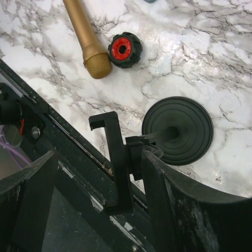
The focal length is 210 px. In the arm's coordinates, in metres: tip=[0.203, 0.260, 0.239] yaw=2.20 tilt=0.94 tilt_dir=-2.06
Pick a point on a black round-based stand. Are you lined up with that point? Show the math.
Black round-based stand: at (177, 131)
Spot straight below the gripper: (160, 135)
Offset right in the image: about 0.008 m
Offset up in the image: about 0.001 m
Image right, in the arm's axes = (cos(yaw), sin(yaw)) = (cos(2.20), sin(2.20)) = (-0.589, 0.808)
Image up, in the arm's axes = (-sin(yaw), cos(yaw)) = (-0.808, -0.589)
Move = offset right * image right + offset up * image up = 0.008 * (-0.589, 0.808) + 0.001 * (-0.808, -0.589) = (-0.006, 0.006) m
Target = tip + move = (0.203, 0.260) + (-0.006, 0.006) = (0.197, 0.266) m
Distance to move = sqrt((-0.006)^2 + 0.006^2) = 0.008 m
Lined up (within 0.02 m)? 0.008 < 0.02, so yes
